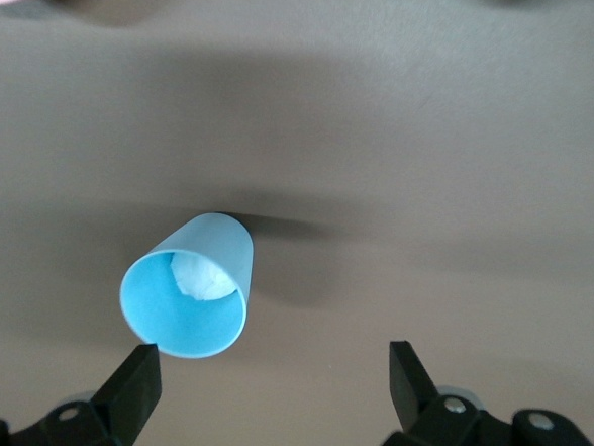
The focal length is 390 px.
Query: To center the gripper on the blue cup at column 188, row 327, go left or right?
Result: left
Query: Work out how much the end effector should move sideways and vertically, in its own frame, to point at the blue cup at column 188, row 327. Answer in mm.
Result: 67 left, 38 down
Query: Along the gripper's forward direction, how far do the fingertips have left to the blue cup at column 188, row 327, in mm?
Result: 105
